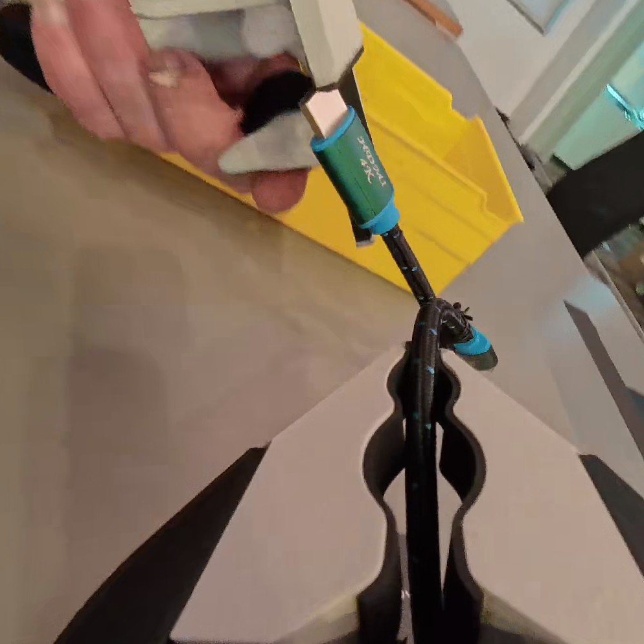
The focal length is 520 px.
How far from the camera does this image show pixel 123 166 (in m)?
0.361

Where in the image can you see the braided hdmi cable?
(422, 489)

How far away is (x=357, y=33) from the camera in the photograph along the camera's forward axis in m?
0.155

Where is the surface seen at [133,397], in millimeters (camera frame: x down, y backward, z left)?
(36, -244, 79)

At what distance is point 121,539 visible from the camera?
0.196 m

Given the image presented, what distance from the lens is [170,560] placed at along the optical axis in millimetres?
75

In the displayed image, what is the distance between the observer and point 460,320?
0.173 m

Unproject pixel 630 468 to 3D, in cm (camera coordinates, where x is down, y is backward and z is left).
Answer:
(13.5, -42.0, -28.1)

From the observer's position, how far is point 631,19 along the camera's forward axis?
456.1 cm

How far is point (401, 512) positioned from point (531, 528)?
20.4cm

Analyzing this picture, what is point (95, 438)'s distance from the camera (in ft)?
0.726

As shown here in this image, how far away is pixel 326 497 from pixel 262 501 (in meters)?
0.010

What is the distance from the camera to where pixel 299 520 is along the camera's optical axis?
0.259 feet
